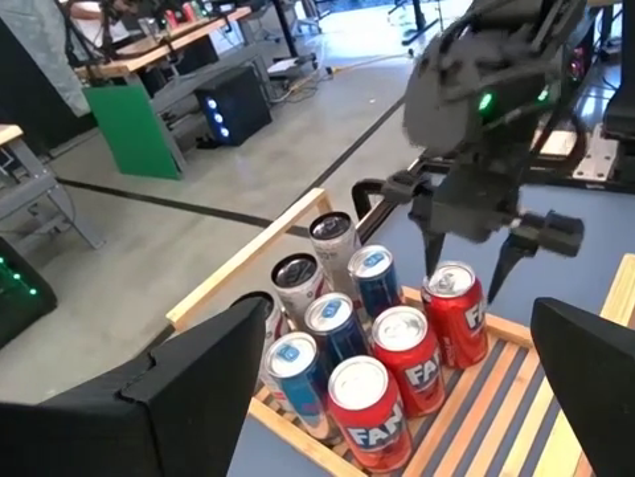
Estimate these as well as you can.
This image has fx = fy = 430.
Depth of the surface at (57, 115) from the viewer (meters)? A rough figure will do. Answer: 3.48 m
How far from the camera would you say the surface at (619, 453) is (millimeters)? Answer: 71 mm
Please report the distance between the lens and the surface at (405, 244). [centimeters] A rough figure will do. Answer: 73 cm
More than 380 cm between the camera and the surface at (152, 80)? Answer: no
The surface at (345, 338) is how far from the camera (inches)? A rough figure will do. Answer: 16 in
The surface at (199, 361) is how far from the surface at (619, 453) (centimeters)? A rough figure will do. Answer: 8 cm
